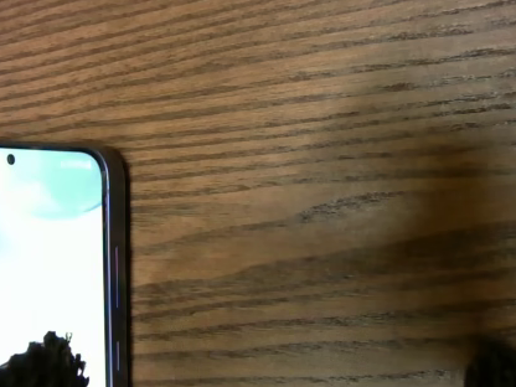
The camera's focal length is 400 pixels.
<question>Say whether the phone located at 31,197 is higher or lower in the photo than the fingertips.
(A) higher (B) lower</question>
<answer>A</answer>
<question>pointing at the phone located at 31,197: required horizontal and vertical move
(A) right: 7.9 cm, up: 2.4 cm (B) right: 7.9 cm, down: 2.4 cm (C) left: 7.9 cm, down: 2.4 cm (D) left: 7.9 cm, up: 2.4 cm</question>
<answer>D</answer>
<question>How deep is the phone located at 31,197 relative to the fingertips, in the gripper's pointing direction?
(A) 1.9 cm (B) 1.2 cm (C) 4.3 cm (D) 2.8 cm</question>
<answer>C</answer>
